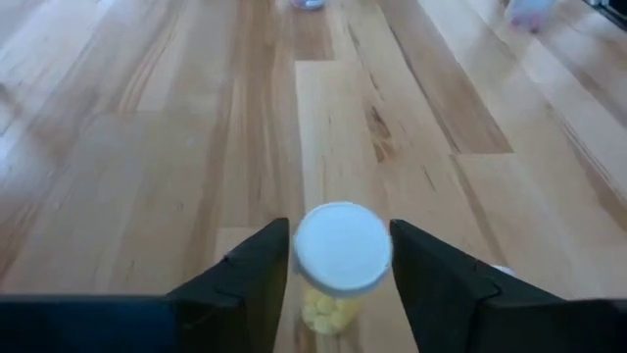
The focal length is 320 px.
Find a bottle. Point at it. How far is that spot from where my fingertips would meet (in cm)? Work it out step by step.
Where the fingertips would meet: pixel (345, 234), depth ≈ 11.0 cm
Bottle: pixel (343, 241), depth ≈ 8.6 cm
Ahead = object depth − fingertip depth = 8.6 − 11.0 = -2.4 cm
Right of the fingertips ≈ -0.3 cm
Down from the fingertips ≈ -0.2 cm
Distance = √(ahead² + right² + down²) = √((-2.4)² + (-0.3)² + (-0.2)²) = 2.4 cm
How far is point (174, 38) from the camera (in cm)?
26.2
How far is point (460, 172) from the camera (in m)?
0.18
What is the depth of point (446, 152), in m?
0.19
